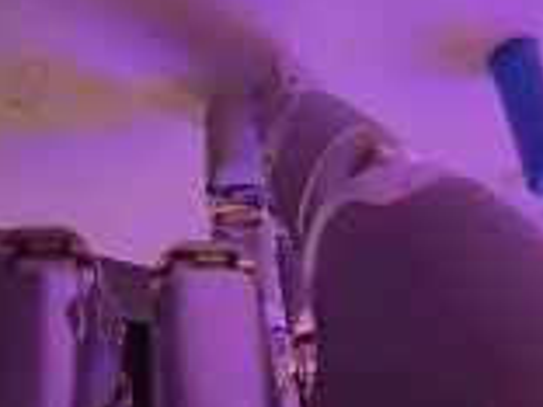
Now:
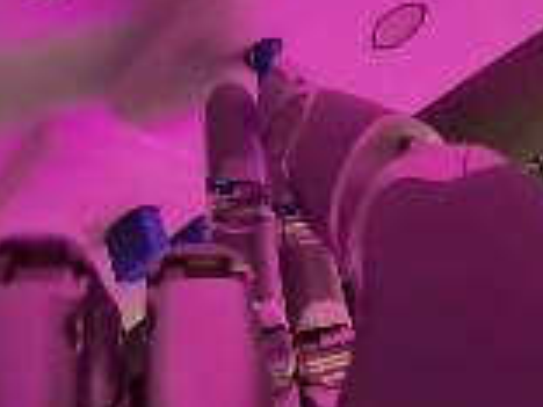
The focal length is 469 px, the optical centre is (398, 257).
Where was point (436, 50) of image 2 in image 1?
out of view
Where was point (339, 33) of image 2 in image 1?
out of view
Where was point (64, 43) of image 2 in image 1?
out of view
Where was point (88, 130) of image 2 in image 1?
out of view
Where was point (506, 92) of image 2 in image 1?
out of view
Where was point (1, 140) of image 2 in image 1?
out of view
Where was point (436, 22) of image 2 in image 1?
out of view
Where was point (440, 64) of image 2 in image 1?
out of view
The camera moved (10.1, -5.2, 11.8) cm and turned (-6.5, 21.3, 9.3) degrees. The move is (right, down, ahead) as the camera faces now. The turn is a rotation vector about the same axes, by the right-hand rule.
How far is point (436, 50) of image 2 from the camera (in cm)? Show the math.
Match in image 1: out of view, so can't triangulate
Depth by eye ≈ 20.3 cm
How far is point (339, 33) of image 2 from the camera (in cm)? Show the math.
Match in image 1: out of view, so can't triangulate
Depth by eye ≈ 14.8 cm
